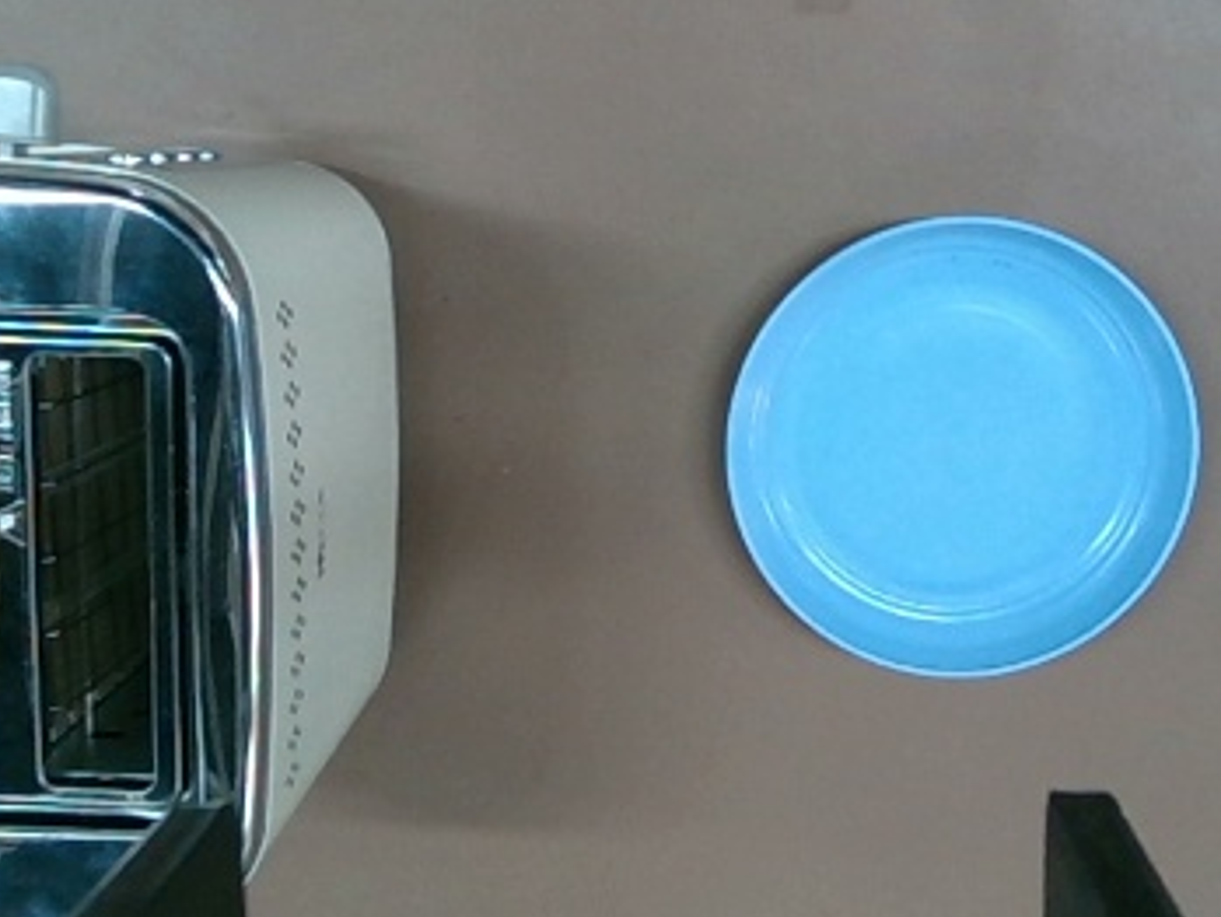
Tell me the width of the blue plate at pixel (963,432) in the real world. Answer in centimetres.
about 19.8 cm
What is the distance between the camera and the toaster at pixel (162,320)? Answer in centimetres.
about 40.0 cm
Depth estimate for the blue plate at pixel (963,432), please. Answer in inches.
about 23.1 in
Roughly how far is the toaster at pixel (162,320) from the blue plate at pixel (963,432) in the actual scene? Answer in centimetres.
about 33.0 cm
